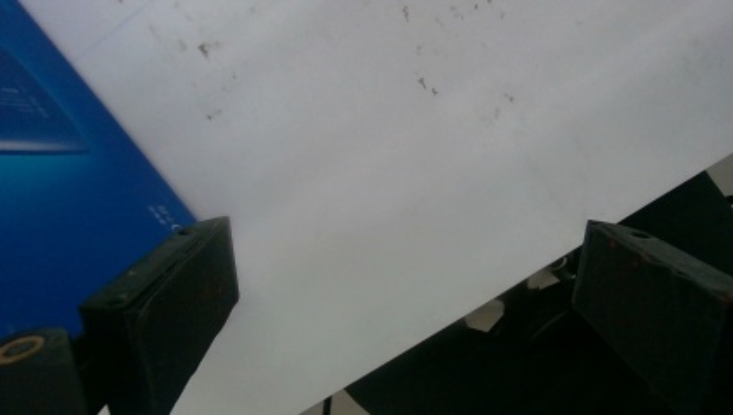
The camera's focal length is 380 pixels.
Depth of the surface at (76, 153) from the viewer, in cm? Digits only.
19.2
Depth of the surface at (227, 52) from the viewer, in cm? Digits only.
24.2
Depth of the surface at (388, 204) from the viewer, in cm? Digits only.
26.7
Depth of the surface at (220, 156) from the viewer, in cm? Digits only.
25.4
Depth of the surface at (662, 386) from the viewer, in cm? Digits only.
7.1
